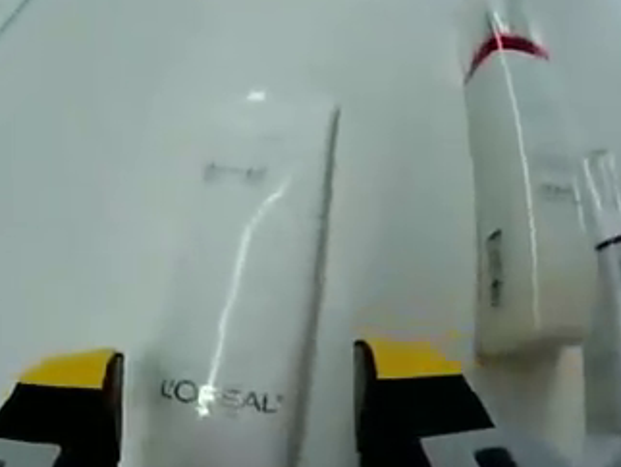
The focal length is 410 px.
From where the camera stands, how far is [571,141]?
13.6 cm

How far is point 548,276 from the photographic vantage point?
0.116m

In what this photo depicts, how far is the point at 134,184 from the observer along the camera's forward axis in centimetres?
15.3

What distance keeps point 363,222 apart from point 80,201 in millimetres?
114

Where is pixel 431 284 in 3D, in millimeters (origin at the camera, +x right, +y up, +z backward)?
(46, -20, -152)

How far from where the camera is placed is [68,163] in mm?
153

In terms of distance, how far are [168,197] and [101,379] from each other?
8.4cm

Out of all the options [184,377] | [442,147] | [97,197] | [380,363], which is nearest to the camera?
[380,363]

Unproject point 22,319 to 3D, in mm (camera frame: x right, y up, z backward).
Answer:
(-109, -39, -129)

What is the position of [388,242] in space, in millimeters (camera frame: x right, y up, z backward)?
(30, -4, -156)

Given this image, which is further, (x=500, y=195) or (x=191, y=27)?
(x=191, y=27)

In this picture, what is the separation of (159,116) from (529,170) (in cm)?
15.2

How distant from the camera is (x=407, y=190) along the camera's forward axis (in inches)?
6.45

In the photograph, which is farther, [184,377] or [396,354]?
[184,377]

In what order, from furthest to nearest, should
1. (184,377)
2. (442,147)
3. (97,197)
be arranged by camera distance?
(442,147) → (97,197) → (184,377)

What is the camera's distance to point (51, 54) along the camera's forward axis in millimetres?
172

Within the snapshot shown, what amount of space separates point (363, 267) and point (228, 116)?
0.277 ft

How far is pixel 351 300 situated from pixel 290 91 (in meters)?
0.094

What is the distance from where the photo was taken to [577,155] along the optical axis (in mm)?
134

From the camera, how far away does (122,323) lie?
0.442 feet

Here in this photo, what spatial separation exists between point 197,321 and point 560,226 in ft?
0.422

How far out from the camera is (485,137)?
155 mm

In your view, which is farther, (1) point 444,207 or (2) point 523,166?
(1) point 444,207
